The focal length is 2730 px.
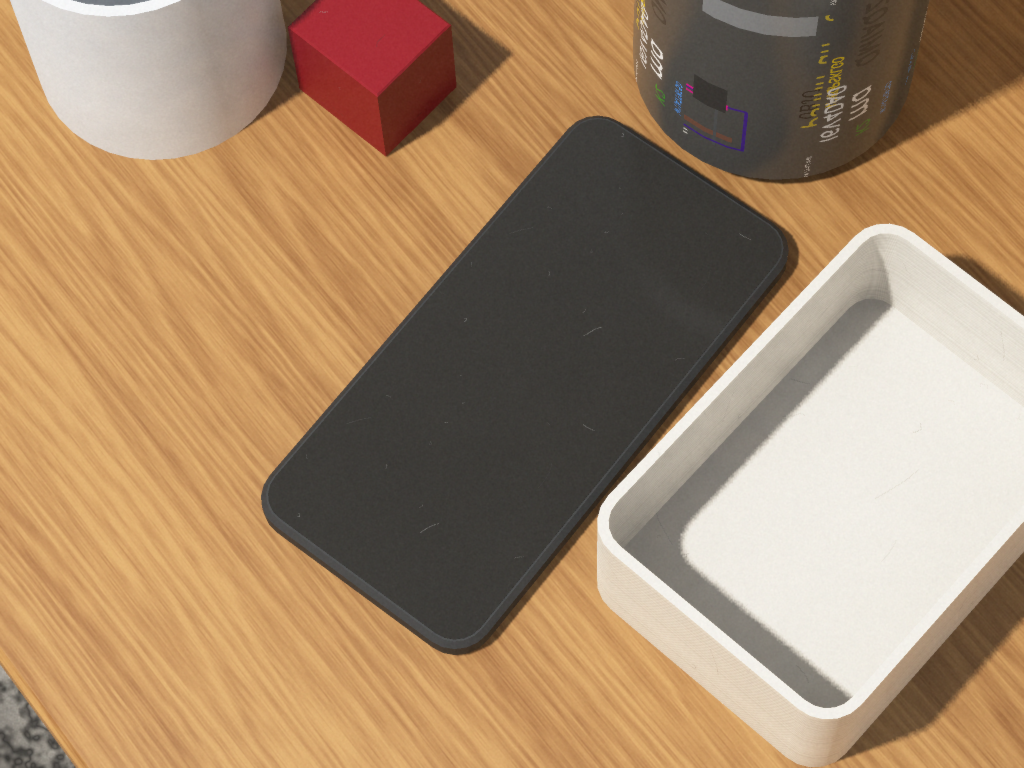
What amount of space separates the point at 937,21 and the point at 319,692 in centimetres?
25.7

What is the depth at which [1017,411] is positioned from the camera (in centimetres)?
71.5

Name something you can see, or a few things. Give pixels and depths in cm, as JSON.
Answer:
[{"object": "phone", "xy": [524, 383], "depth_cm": 71.6}]

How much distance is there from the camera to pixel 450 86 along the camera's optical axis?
75.7 centimetres

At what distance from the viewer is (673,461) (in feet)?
2.25

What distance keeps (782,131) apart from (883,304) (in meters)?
0.06

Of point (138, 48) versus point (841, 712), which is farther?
point (138, 48)

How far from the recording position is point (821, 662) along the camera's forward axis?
689 millimetres

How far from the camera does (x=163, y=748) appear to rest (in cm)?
68.7

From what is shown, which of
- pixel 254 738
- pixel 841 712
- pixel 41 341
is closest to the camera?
pixel 841 712

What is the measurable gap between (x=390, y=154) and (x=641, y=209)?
2.86 inches

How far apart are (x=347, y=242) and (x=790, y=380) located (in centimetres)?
12.6

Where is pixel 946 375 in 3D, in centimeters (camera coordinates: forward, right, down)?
(71.9, 11.5, -0.2)

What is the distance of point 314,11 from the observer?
0.73 m

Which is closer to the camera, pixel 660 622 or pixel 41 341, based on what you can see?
pixel 660 622

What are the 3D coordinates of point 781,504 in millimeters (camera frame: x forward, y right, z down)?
(706, 70, 31)

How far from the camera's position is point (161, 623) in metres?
0.70

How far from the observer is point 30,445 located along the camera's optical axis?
721 millimetres
